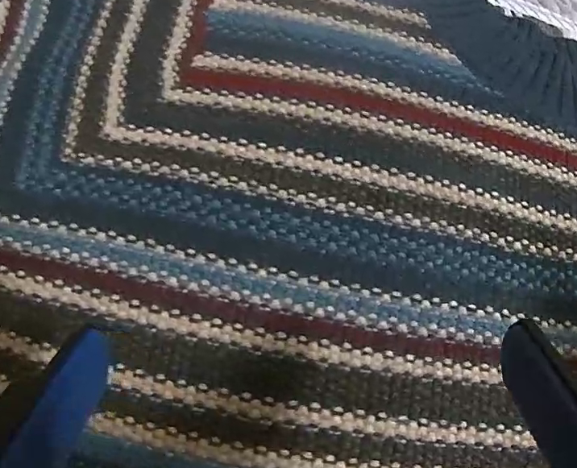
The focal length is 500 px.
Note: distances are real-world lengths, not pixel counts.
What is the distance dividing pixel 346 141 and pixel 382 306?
0.233 ft

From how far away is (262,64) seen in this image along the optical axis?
8.59 inches

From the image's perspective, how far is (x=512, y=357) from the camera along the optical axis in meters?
0.110

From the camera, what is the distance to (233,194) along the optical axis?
0.624ft

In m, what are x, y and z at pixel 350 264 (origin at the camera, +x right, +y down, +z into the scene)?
(0.023, 0.011, 0.182)

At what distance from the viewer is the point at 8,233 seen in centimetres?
16.9

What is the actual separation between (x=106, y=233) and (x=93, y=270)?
0.015 m

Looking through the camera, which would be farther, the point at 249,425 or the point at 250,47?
the point at 250,47

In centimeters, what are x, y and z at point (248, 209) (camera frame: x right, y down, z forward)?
(-1.5, -0.9, 18.8)

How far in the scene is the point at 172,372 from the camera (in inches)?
6.32

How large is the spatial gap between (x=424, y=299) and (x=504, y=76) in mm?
129

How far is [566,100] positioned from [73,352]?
9.70 inches

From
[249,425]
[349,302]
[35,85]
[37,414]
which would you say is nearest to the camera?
[37,414]

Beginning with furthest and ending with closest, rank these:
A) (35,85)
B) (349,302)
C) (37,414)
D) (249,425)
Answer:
(35,85), (349,302), (249,425), (37,414)

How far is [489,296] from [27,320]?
173 mm

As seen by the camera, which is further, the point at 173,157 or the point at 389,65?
the point at 389,65

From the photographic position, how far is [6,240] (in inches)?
6.60

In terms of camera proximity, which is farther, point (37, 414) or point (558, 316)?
point (558, 316)

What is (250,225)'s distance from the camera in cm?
18.5

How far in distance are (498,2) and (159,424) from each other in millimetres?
295

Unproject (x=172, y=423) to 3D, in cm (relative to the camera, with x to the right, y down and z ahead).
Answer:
(-3.9, 6.4, 15.4)

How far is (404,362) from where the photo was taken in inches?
6.62

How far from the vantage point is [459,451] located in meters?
0.155
